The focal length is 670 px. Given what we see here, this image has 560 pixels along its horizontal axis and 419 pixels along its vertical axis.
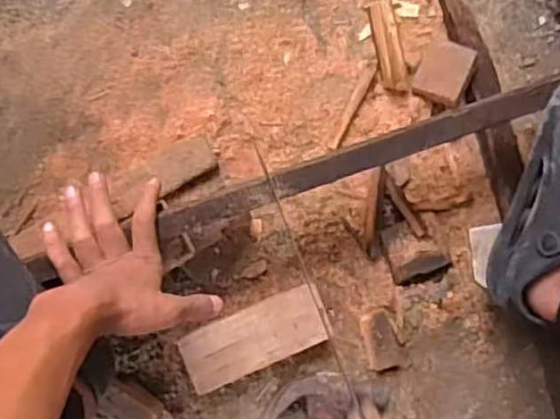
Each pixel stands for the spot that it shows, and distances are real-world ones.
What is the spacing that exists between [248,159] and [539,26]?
0.346 m

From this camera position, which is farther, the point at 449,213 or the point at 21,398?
the point at 449,213

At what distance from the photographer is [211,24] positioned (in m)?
0.699

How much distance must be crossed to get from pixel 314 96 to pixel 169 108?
0.152 meters

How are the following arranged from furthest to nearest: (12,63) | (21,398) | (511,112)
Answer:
(12,63) → (511,112) → (21,398)

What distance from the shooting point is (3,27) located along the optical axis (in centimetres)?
68.2

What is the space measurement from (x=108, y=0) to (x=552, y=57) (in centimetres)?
47.5

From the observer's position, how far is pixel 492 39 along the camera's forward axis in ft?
2.385

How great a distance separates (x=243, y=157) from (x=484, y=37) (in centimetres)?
28.6

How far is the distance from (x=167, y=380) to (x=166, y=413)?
3.3 cm

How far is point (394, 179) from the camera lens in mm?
708

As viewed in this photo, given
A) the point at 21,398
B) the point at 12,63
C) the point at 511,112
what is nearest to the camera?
the point at 21,398

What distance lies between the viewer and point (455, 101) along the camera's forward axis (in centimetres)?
68.1

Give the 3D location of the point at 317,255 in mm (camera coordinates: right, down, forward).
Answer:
(39, 49, 705)

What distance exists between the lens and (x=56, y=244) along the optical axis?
0.559 meters

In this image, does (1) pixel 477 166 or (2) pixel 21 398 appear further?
(1) pixel 477 166

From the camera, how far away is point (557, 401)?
0.726m

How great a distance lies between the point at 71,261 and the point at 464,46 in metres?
0.445

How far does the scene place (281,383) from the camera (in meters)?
0.697

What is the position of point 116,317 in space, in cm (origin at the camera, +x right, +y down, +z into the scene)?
(-11.9, 7.9, 48.3)

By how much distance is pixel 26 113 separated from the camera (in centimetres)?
67.9

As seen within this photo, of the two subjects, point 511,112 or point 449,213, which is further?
point 449,213

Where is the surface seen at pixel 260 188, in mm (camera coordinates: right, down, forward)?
(-17, -18, 582)
